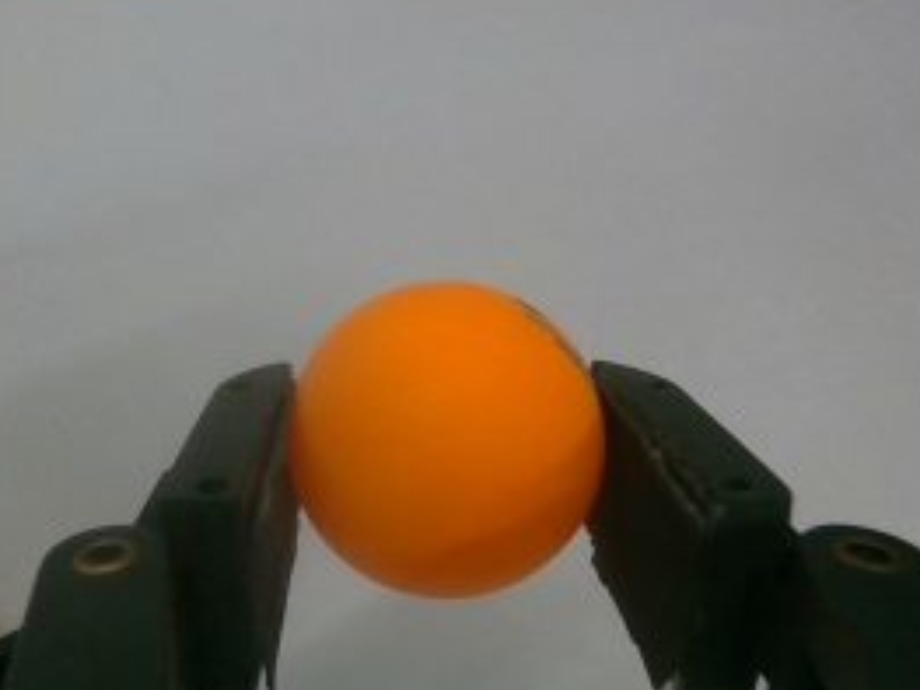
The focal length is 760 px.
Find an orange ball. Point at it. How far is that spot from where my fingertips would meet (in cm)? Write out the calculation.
Where the fingertips would meet: pixel (432, 428), depth ≈ 11.4 cm
Orange ball: pixel (446, 429), depth ≈ 7.2 cm
Forward = object depth − fingertip depth = 7.2 − 11.4 = -4.2 cm
Right of the fingertips ≈ -0.2 cm
Down from the fingertips ≈ -0.3 cm
Straight-line distance = √(forward² + right² + down²) = √((-4.2)² + (-0.2)² + (-0.3)²) = 4.2 cm
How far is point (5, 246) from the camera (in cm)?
21.9
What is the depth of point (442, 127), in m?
0.284
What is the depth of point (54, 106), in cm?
25.0
